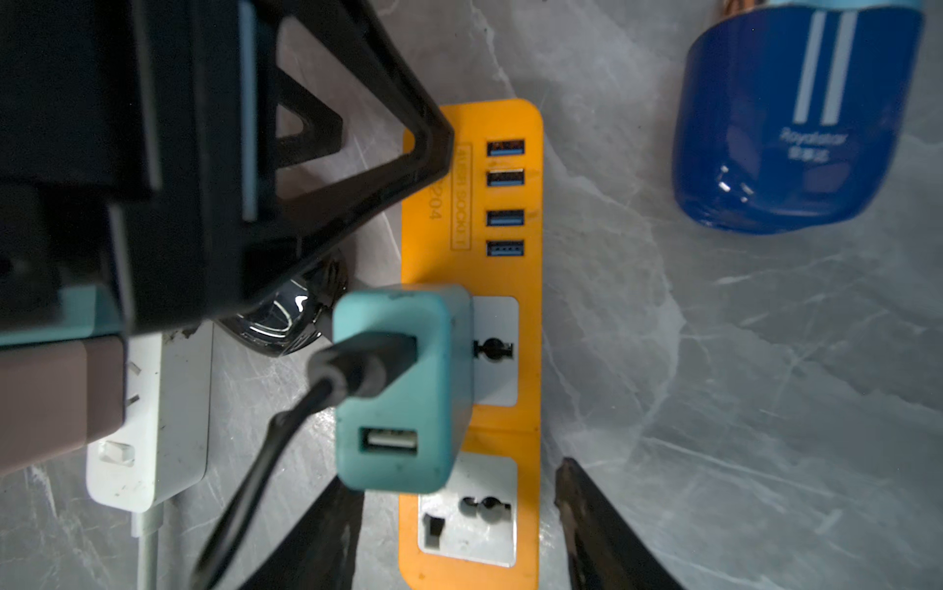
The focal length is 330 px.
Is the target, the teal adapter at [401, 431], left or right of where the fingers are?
left
